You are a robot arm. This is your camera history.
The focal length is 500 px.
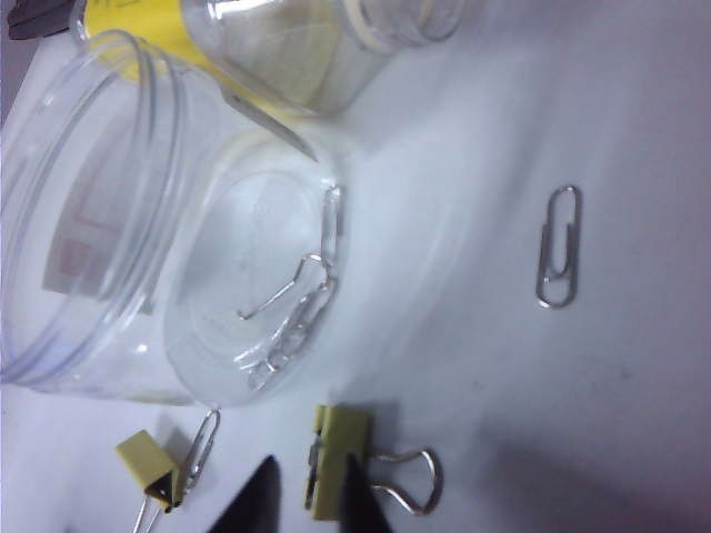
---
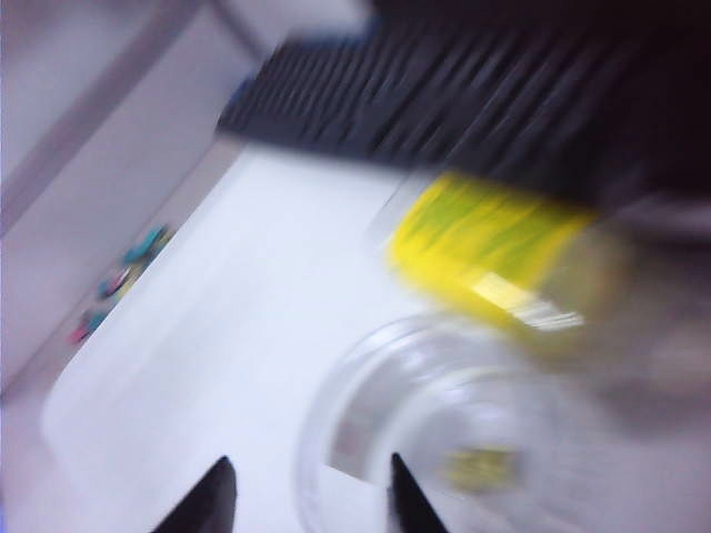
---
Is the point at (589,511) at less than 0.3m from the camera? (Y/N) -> Y
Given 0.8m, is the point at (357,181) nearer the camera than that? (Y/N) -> Y
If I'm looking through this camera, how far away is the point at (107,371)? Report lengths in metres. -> 0.456m
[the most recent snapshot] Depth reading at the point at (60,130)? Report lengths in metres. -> 0.620m
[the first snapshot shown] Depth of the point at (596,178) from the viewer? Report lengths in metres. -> 0.114m
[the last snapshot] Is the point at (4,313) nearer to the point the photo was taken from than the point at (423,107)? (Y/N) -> N
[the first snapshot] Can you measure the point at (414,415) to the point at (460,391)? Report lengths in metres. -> 0.014m
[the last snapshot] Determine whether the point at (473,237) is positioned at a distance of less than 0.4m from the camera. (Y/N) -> Y
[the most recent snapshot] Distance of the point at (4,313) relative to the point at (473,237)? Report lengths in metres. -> 0.643m
